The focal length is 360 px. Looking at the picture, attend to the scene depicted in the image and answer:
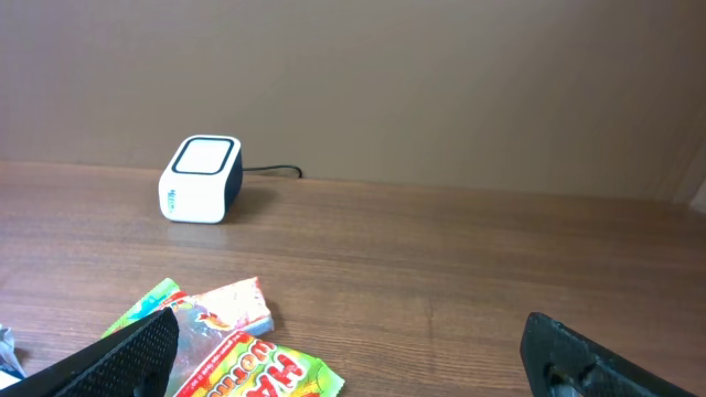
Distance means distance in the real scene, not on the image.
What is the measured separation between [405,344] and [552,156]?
17.51 inches

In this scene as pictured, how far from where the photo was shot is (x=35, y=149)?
0.648m

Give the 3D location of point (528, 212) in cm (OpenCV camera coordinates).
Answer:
(28.0, 2.4, 55.7)

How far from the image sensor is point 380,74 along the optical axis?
1.816ft

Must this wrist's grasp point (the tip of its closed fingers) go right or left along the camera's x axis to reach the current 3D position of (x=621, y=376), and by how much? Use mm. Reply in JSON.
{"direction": "right", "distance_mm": 47}

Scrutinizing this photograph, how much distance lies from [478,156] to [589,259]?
0.230m

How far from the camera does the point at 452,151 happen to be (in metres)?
0.600

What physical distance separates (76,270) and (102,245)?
49 millimetres

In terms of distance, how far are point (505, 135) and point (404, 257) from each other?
296 millimetres

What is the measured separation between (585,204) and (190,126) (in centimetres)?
67.8

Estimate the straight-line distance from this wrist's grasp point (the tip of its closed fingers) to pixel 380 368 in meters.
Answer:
0.226

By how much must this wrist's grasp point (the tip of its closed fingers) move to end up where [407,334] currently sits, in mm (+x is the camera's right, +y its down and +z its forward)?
(53, 91, 232)

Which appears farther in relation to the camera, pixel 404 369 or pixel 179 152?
pixel 179 152

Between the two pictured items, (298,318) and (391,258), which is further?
(391,258)

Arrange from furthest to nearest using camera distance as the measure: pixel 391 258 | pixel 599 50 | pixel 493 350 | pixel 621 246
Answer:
pixel 599 50
pixel 621 246
pixel 391 258
pixel 493 350

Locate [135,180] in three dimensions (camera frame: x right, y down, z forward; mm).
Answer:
(-363, -28, 601)

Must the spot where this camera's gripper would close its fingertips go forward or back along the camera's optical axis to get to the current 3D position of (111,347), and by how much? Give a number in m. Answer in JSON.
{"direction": "back", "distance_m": 0.024}

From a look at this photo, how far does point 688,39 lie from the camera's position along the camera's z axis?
0.503 meters

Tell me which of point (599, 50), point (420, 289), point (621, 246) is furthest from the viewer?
point (599, 50)

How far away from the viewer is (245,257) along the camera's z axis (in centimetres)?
42.0

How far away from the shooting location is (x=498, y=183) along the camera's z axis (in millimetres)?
620

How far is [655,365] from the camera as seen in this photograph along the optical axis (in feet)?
1.007

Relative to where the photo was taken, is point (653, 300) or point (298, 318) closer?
point (298, 318)

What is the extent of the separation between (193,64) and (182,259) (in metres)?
0.326

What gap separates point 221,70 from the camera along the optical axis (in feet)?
1.857

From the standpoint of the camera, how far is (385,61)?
54.4 centimetres

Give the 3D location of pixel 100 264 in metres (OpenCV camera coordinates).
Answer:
(-0.280, 0.075, 0.399)
